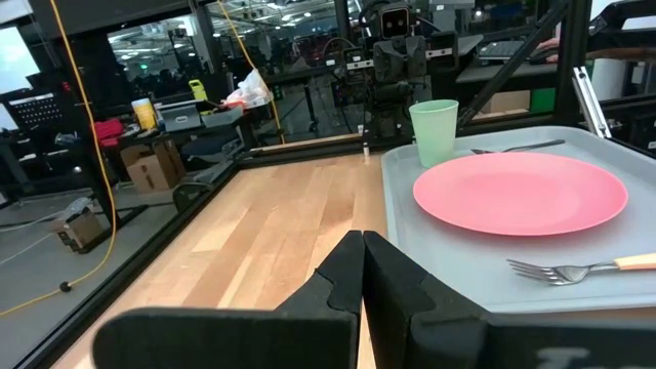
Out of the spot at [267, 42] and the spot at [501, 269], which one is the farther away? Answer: The spot at [267, 42]
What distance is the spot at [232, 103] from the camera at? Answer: 223.5 cm
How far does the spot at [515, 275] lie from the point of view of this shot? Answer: 32.4 cm
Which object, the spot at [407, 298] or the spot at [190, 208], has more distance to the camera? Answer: The spot at [190, 208]
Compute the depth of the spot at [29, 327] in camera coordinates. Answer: 176.9 cm
